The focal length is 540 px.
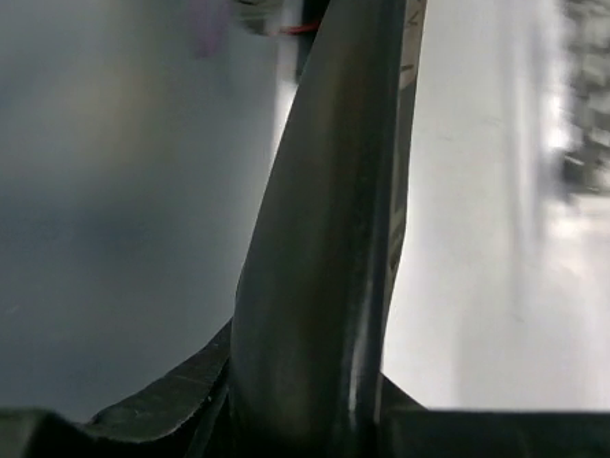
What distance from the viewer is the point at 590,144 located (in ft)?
1.40

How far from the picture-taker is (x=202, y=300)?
1.626 feet

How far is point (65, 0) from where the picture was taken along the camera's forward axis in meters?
0.60

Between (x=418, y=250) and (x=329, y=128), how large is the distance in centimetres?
38.4

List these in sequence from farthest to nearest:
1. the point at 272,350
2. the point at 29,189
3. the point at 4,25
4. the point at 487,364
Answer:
the point at 4,25 → the point at 29,189 → the point at 487,364 → the point at 272,350

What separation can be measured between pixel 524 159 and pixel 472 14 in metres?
0.14

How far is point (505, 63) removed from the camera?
1.499 feet

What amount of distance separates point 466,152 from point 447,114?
0.125 feet

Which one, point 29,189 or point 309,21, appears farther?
point 29,189

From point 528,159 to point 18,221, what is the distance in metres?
0.51

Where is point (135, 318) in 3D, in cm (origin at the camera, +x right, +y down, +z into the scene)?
(-16.2, 8.6, 51.1)

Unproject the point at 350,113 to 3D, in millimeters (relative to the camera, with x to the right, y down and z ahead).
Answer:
(6, -16, 78)

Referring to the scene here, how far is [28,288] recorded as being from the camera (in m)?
0.55

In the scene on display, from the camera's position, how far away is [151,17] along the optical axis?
565 millimetres

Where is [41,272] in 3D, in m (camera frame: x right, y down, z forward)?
(-0.271, 0.045, 0.551)

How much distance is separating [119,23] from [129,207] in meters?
0.20

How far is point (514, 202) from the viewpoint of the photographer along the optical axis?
0.44 m

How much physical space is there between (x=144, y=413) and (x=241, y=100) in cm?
46.9

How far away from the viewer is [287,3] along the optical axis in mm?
519

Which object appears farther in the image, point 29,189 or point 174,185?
point 29,189

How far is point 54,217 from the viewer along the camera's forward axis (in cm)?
55.8

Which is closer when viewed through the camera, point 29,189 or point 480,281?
point 480,281

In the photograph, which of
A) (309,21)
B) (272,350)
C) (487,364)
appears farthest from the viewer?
(309,21)
